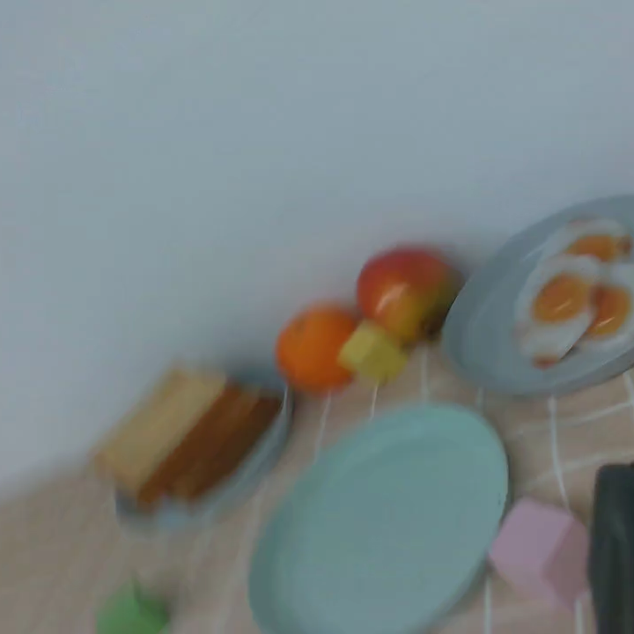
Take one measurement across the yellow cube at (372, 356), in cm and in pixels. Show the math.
Physical size ≈ 3.9 cm
Opposite edges: (360, 376), (388, 334)
Size in pixels = √((388 - 360)² + (376 - 334)²) = 50 px
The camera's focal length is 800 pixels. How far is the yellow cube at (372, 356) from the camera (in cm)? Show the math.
Depth = focal length × physical size / size in pixels = 800 × 3.9 / 50 = 62.4 cm
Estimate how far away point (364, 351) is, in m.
0.605
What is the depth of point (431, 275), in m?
0.610
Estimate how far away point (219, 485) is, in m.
0.603
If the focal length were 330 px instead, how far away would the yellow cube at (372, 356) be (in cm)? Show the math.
Depth = focal length × physical size / size in pixels = 330 × 3.9 / 50 = 25.7 cm
